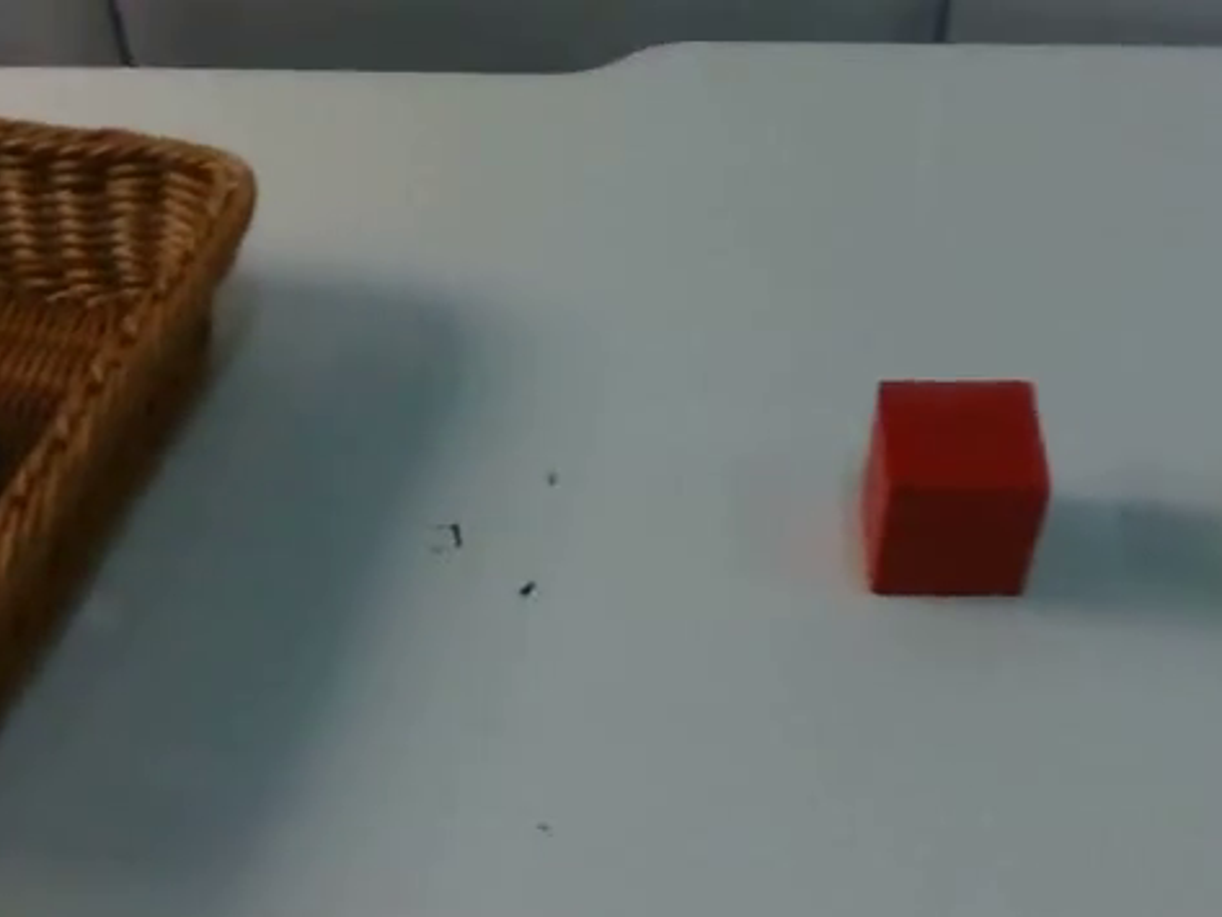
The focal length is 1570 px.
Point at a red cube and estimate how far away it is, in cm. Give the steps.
Position in the image: (954, 497)
Endpoints: (955, 383), (955, 595)
Apparent size = 595 − 383 = 212 px
Actual size ≈ 6.8 cm
Distance = focal length × actual size ÷ apparent size = 1570 × 6.8 ÷ 212 = 50.4 cm
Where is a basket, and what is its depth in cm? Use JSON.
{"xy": [63, 251], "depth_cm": 61.0}
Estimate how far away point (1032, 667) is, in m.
0.496
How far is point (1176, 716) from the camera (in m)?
0.481
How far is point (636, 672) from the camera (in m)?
0.500
